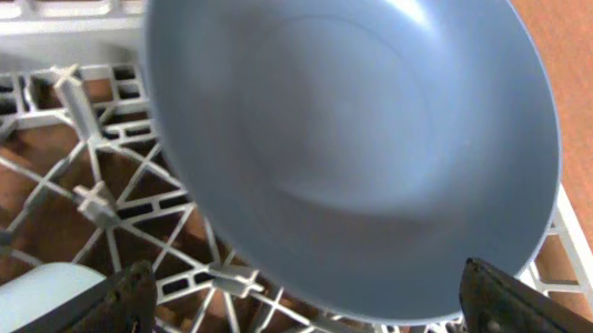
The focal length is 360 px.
[INFO] L/R of the wide blue plate-bowl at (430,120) w.r.t. gripper: Right
[INFO] TCP to the wide blue plate-bowl along tool axis: 153 millimetres
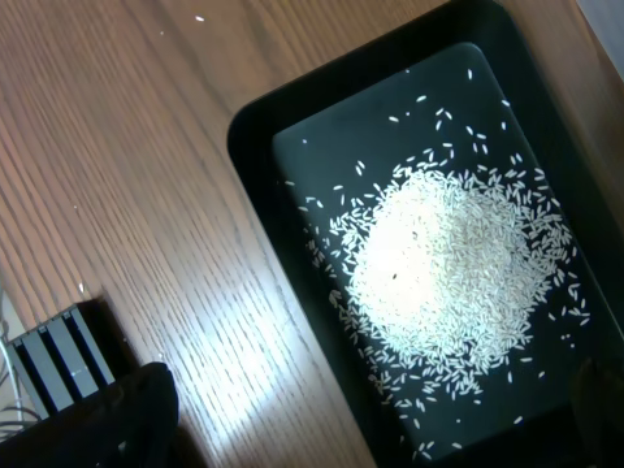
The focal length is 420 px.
[INFO] L/R of the black tray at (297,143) w.r.t. gripper: Left
[INFO] TCP to the black tray along tool axis: 216 millimetres
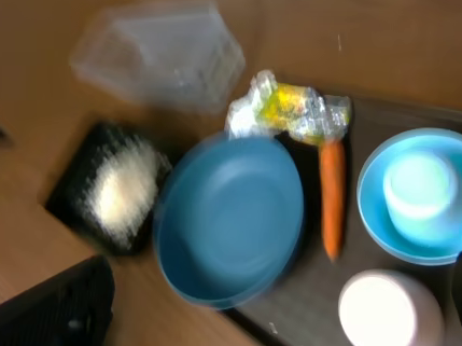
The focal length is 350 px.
[INFO] L/R of the black tray at (291,319) w.r.t. gripper: Right
[INFO] TCP to the white cup at (389,310) along tool axis: 107 millimetres
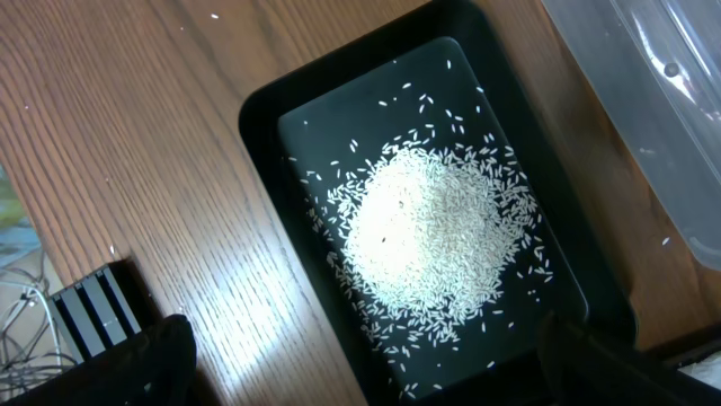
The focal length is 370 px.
[INFO] L/R of the black tray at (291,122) w.r.t. gripper: Left
[INFO] TCP to the black tray along tool axis: 217 millimetres
